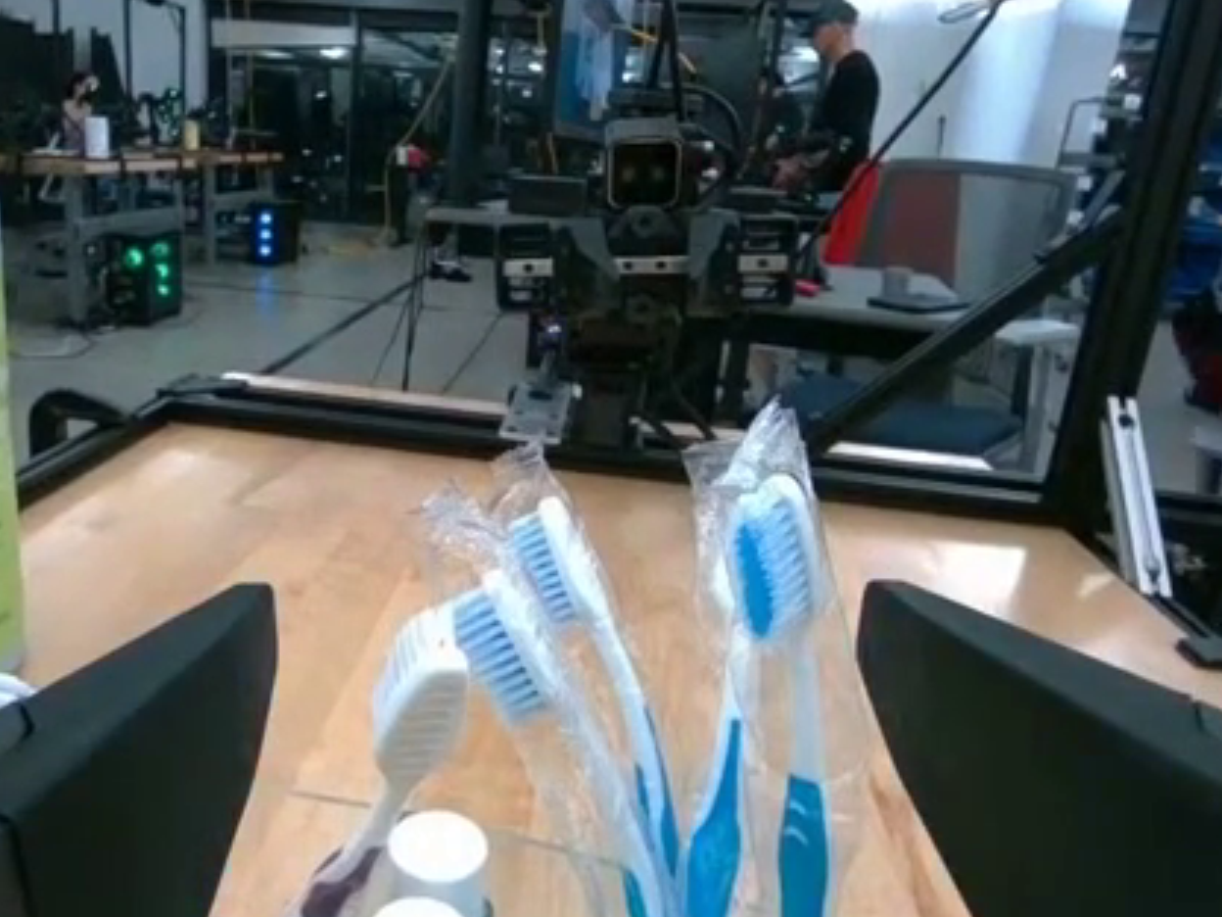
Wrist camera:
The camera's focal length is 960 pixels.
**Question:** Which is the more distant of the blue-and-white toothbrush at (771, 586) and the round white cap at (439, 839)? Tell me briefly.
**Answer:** the round white cap

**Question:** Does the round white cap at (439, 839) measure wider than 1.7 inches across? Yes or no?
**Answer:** no

